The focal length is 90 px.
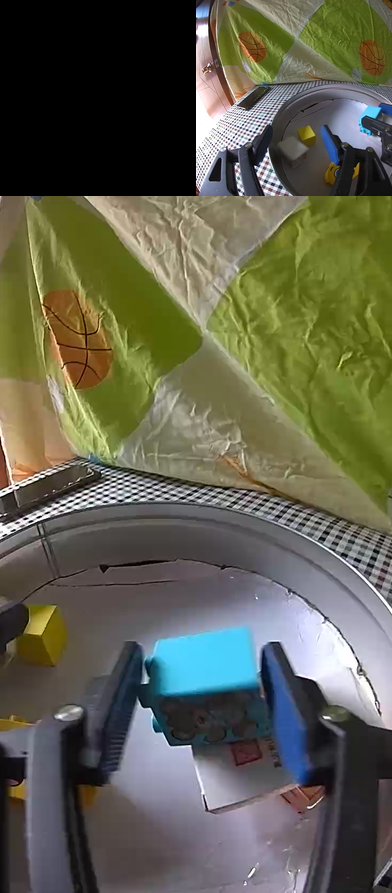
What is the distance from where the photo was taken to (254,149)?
0.206 ft

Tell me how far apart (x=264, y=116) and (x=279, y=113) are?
0.111 m

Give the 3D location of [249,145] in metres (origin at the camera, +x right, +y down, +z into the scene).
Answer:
(-0.039, 0.040, 0.065)

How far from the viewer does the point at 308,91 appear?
0.220 metres

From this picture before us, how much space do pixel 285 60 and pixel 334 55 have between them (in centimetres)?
19.7

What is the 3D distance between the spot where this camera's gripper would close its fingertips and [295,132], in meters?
0.064

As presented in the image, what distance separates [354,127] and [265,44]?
0.418 meters

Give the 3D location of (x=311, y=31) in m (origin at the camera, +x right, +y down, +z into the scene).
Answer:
(0.061, -0.244, 0.267)

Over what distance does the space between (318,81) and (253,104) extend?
0.288 metres

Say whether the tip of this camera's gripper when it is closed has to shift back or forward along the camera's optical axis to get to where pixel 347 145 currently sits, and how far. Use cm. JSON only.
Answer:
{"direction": "back", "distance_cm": 6.2}

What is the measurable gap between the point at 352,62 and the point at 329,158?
13.81 inches

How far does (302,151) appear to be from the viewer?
11.7 cm

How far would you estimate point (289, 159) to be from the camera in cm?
10.9

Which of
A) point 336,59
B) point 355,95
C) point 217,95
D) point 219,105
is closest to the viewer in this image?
point 355,95

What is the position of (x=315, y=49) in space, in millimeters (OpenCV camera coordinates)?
(79, -187, 316)

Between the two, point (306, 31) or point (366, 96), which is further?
point (306, 31)

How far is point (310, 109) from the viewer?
240 mm

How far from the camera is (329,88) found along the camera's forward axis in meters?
0.230

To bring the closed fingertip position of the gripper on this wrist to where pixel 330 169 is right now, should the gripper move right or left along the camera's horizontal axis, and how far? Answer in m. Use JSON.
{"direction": "right", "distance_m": 0.044}

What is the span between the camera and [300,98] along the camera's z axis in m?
0.214

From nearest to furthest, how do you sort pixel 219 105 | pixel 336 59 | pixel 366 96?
pixel 366 96
pixel 336 59
pixel 219 105

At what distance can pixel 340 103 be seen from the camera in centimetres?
23.7

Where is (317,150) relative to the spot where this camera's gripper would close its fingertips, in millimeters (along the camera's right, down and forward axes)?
(40, 54, 17)

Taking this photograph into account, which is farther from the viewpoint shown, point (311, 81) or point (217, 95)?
point (217, 95)

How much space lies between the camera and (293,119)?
214mm

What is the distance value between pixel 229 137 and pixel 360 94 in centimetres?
38.1
